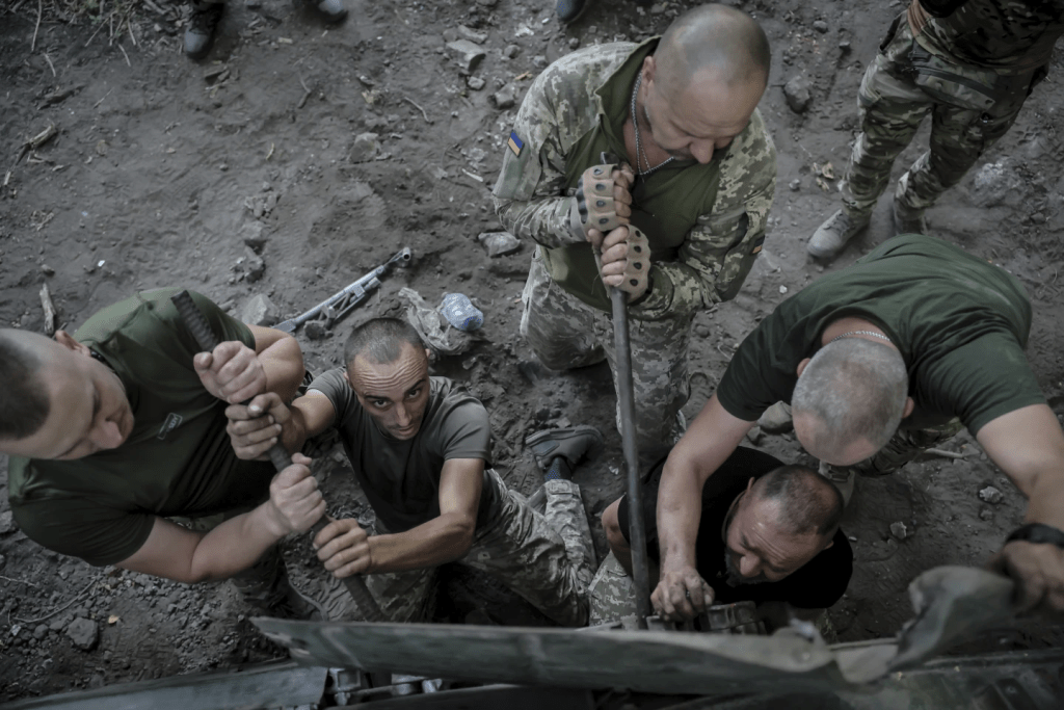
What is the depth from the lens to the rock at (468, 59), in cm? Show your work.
Edge pixels: (449, 41), (471, 73)
Real span across the view: about 28.3 cm
Span in the image = sqrt((471 - 449)^2 + (73 - 41)^2) = 39 px
Focal length: about 660 px
Distance from the camera = focal length * real span / span in the image = 660 * 28.3 / 39 = 478.9 cm
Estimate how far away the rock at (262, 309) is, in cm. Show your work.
Edge pixels: (240, 311), (280, 312)
Real span across the view: about 23.1 cm
Span in the image = sqrt((280 - 240)^2 + (312 - 311)^2) = 40 px
Distance from the camera = focal length * real span / span in the image = 660 * 23.1 / 40 = 381.2 cm
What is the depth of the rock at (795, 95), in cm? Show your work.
Edge pixels: (798, 76), (798, 113)
Real span across the view: about 25.4 cm
Span in the image = 113 - 76 = 37 px
Distance from the camera = focal length * real span / span in the image = 660 * 25.4 / 37 = 453.1 cm
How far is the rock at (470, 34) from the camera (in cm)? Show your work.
Edge pixels: (456, 29), (486, 39)
Real span across the view: about 23.7 cm
Span in the image = sqrt((486 - 456)^2 + (39 - 29)^2) = 32 px
Distance from the camera = focal length * real span / span in the image = 660 * 23.7 / 32 = 488.8 cm
